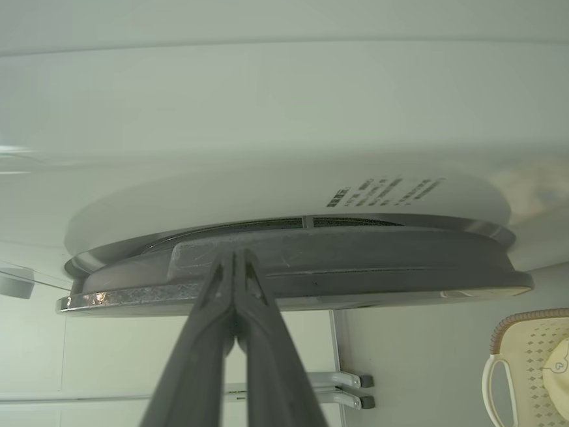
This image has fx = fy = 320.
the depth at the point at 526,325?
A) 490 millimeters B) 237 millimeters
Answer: A) 490 millimeters
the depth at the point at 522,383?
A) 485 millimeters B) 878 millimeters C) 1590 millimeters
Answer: A) 485 millimeters
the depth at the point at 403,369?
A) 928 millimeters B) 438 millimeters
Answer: A) 928 millimeters
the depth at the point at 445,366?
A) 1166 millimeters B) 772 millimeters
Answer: B) 772 millimeters
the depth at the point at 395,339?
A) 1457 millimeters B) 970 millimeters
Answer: B) 970 millimeters
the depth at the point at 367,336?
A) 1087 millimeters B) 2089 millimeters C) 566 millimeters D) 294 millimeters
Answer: A) 1087 millimeters
